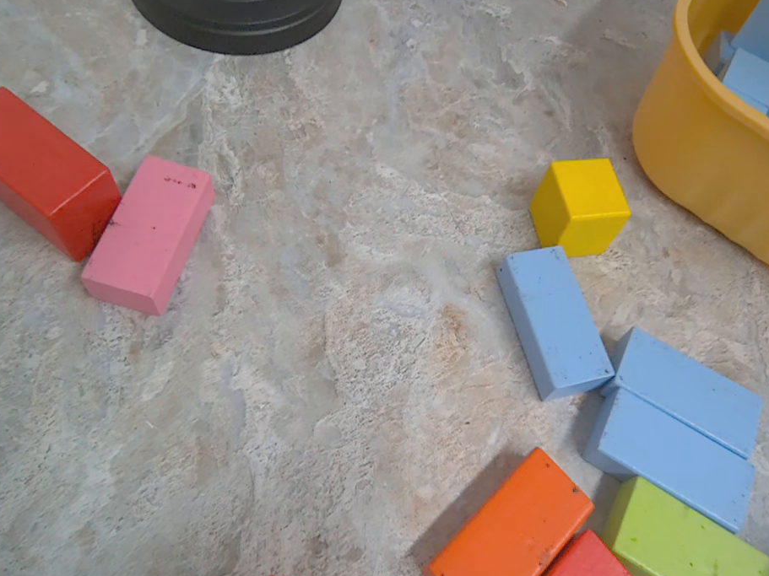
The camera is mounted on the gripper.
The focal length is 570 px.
Jaw opening for the yellow cube at (582,210)? Answer in a sentence.
The width across the yellow cube at (582,210) works out to 40 mm.
Ignore everything else; how wide is the blue brick at (645,442)? Tell me briefly.
The width of the blue brick at (645,442) is 25 mm.
what length is the blue brick at (645,442)
Answer in a sentence.
The longest measurement of the blue brick at (645,442) is around 62 mm.
How far does the lime green brick at (690,562) sit from the orange brick at (504,547)? Answer in a sentence.
The estimated distance from the lime green brick at (690,562) to the orange brick at (504,547) is 67 mm.
How long would a straight line from the yellow cube at (582,210) to the blue brick at (645,442) be? Answer in a sentence.
The real-world distance between the yellow cube at (582,210) and the blue brick at (645,442) is approximately 90 mm.
